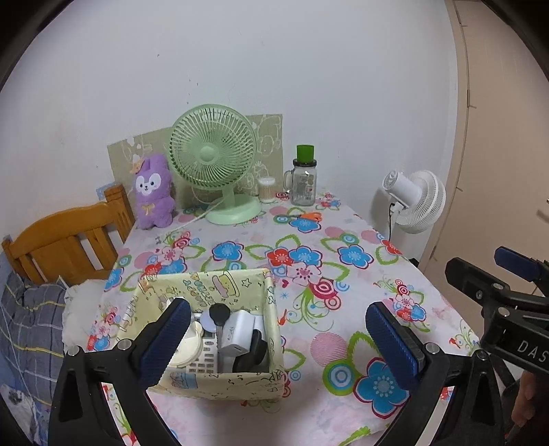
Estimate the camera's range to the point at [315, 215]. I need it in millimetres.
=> 607 millimetres
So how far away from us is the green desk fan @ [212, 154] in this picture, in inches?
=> 16.7 inches
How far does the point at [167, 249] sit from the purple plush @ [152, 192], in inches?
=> 7.6 inches
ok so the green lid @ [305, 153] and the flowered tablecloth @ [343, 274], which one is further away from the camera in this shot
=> the green lid
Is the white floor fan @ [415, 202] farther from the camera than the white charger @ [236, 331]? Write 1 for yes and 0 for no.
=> 1
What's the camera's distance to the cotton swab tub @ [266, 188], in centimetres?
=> 66.5 centimetres
